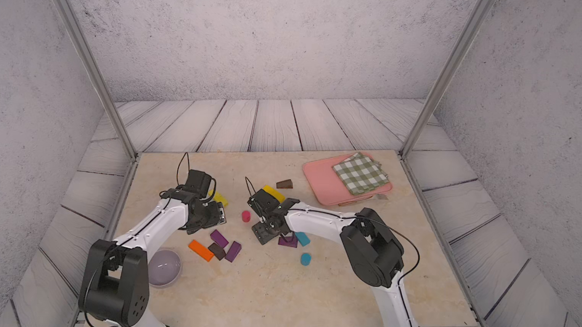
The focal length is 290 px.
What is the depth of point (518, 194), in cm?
74.2
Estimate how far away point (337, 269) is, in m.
0.905
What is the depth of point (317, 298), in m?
0.848
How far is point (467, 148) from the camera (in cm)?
92.0
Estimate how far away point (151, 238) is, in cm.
51.7
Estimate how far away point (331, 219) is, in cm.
60.7
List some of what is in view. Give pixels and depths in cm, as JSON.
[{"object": "purple triangular block", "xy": [217, 238], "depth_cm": 97.3}, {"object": "purple rectangular block", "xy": [234, 250], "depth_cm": 93.6}, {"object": "dark brown triangular block", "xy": [287, 184], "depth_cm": 112.3}, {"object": "green white checkered cloth", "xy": [361, 174], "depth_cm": 113.9}, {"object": "orange rectangular block", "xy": [195, 245], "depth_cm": 96.0}, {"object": "dark brown rectangular block", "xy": [218, 252], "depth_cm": 93.2}]
